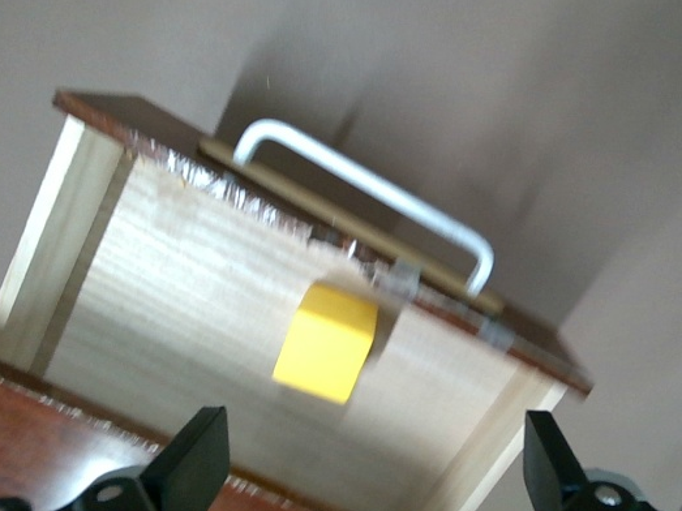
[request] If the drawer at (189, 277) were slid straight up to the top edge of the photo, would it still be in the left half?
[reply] yes
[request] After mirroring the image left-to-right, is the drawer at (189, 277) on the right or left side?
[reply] right
